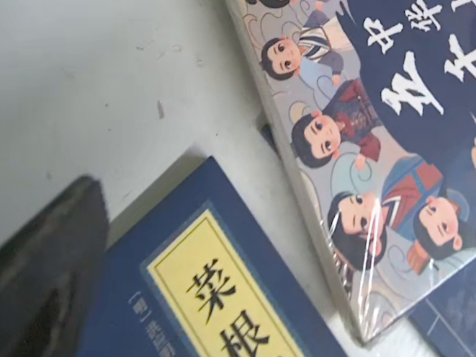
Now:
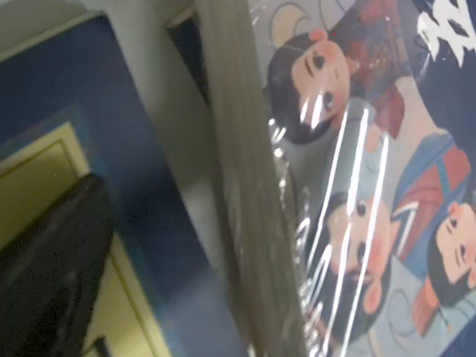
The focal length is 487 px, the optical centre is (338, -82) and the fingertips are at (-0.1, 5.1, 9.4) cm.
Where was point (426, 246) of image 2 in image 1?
[412, 222]
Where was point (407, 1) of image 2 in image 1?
[371, 85]
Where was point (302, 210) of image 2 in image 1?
[321, 202]
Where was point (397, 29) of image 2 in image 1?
[367, 101]
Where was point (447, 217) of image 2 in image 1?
[426, 205]
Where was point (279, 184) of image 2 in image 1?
[307, 189]
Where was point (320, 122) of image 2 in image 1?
[324, 156]
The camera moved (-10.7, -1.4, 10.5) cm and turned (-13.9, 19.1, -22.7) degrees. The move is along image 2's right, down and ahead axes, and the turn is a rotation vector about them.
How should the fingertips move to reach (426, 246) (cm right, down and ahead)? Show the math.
In image 1: (412, 222)
Lens distortion: small
With the camera's turn undone = (412, 222) rotated by (13.9, -19.1, 22.7) degrees = (159, 61)
Shift in x = 159 - 426 = -267 px
Pixels from centre = 159 - 338 = -179 px
Depth = (focal length × move right - pixels from centre × move ahead) / shift = (487 × (-10.7) - (-179) × 10.5) / (-267) = (-5210.9 - (-1879.5)) / (-267) = -3331.4 / (-267) = 12.5 cm
Right of the camera ≈ 2.3 cm
Down from the camera ≈ 7.9 cm
From the fingertips = (right, down, depth) - fingertips = (2.3, 7.9, 12.5) - (-0.1, 5.1, 9.4) = (2.4, 2.8, 3.1) cm
Between the fingers? no
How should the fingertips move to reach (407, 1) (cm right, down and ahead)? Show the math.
In image 1: (371, 85)
Lens distortion: small
With the camera's turn undone = (371, 85) rotated by (13.9, -19.1, 22.7) degrees = (166, -65)
Shift in x = 166 - 407 = -241 px
Pixels from centre = 166 - 338 = -172 px
Depth = (focal length × move right - pixels from centre × move ahead) / shift = (487 × (-10.7) - (-172) × 10.5) / (-241) = (-5210.9 - (-1806)) / (-241) = -3404.9 / (-241) = 14.1 cm
Right of the camera ≈ 2.0 cm
Down from the camera ≈ 2.2 cm
From the fingertips = (right, down, depth) - fingertips = (2.0, 2.2, 14.1) - (-0.1, 5.1, 9.4) = (2.1, -2.9, 4.7) cm
Between the fingers? no
